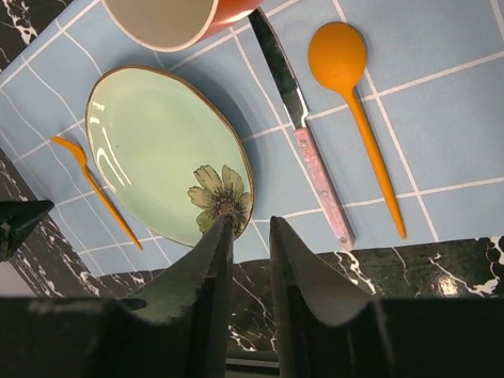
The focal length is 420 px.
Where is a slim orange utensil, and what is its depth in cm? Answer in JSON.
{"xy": [78, 153], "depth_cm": 49.8}
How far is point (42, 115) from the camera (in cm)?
50.2
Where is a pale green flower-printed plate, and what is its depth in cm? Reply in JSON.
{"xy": [169, 155], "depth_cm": 41.5}
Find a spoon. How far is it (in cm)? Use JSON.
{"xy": [337, 53], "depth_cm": 27.4}
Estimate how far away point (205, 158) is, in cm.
39.0
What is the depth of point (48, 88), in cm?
46.9
